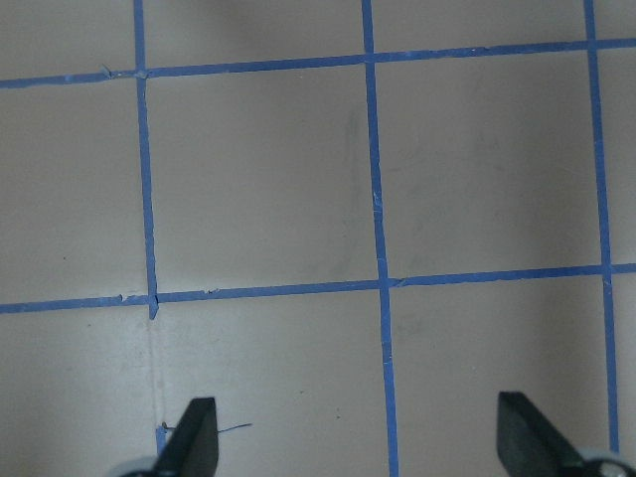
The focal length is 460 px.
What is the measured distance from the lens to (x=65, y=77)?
1.607 ft

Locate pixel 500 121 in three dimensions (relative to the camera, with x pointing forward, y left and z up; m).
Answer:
(0.489, -0.191, 0.124)

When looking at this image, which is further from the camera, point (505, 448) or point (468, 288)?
point (468, 288)

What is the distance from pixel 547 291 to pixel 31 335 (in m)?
0.552

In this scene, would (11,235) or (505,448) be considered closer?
(505,448)

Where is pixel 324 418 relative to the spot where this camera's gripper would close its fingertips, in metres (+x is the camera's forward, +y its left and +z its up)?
(0.333, 0.007, -0.135)

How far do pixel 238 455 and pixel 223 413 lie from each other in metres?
0.048

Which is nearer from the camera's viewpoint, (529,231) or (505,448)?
(505,448)

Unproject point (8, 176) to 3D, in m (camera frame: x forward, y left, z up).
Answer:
(0.491, 0.333, 0.066)

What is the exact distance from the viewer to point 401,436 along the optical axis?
1.617ft

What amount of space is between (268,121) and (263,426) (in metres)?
0.325

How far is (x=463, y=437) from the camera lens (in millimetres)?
493

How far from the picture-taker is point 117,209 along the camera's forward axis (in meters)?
0.491

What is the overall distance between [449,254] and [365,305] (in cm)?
10.5

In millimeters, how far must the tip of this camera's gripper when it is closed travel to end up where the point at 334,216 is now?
340

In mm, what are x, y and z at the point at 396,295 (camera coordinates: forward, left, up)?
(491, -81, -61)

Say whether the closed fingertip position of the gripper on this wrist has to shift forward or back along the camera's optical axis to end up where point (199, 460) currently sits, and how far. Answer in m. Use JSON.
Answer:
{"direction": "back", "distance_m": 0.035}

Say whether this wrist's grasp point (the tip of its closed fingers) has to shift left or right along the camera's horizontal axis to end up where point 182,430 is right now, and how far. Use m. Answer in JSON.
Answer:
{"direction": "left", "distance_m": 0.048}

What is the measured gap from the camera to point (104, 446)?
494 mm

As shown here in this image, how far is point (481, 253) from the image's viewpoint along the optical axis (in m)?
0.491

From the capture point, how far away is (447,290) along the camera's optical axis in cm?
49.1

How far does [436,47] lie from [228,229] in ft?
0.962

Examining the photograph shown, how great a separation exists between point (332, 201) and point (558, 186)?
9.48 inches

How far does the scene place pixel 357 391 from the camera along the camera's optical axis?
49.2cm

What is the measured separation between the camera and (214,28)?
1.605 feet
